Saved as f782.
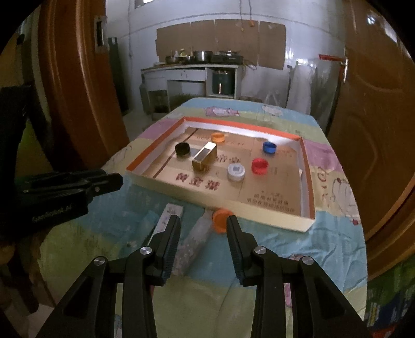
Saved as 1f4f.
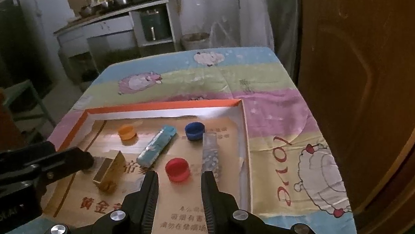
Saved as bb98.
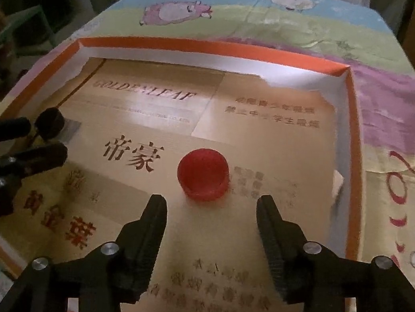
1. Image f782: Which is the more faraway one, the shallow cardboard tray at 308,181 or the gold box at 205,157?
The gold box is further.
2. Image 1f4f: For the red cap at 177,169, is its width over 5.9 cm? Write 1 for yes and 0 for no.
0
